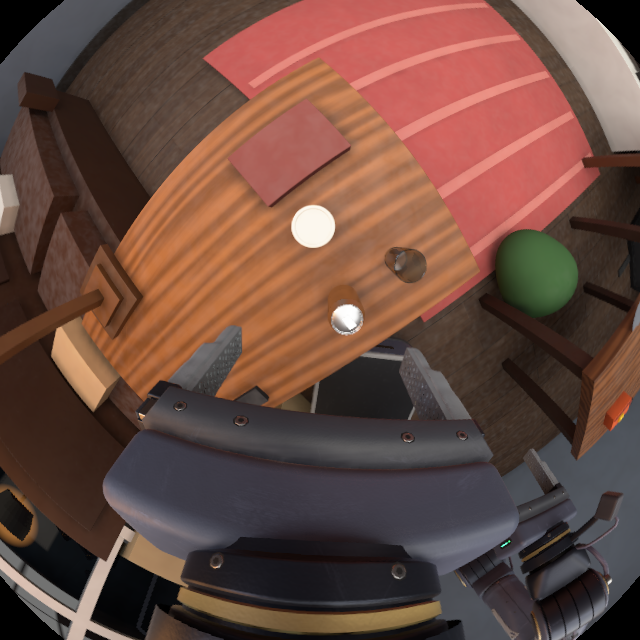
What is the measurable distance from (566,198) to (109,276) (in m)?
2.128

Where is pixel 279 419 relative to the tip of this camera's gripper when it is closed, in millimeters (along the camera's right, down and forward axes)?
(-14, 9, -93)

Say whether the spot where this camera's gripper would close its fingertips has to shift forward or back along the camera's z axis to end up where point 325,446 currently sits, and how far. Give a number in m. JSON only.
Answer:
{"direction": "back", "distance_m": 0.101}

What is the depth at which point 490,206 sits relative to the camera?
2.917 feet

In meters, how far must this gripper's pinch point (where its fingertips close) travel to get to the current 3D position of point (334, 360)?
0.423

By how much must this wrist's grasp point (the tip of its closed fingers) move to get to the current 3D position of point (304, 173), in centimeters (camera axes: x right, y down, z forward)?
(-3.1, -29.4, 24.1)

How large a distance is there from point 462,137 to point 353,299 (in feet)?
3.508

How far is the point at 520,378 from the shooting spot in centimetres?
103.3

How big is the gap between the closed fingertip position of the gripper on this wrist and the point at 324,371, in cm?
43.9

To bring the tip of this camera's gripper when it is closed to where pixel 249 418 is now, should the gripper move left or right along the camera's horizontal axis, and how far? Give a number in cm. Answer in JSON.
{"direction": "left", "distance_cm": 2.3}

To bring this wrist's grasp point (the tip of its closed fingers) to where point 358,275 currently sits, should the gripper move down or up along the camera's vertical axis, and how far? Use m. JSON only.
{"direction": "up", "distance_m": 0.113}

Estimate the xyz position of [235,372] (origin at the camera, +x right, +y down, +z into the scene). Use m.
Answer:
(-0.218, 0.135, 0.601)

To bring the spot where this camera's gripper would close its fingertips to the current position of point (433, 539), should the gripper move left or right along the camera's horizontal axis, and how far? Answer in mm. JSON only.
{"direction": "right", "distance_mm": 22}

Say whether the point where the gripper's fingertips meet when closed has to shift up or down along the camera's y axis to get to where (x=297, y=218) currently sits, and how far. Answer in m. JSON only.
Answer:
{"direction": "up", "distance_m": 0.184}

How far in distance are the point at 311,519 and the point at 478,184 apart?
1.288 metres

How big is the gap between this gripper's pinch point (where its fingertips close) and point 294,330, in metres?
0.394

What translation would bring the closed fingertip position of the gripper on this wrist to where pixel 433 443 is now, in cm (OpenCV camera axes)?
(3.3, 1.7, -9.9)

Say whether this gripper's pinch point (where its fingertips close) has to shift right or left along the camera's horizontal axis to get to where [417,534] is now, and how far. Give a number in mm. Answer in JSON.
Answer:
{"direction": "right", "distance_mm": 19}

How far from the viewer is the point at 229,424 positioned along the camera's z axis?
63 millimetres

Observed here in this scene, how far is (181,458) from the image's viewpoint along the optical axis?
4.8 cm
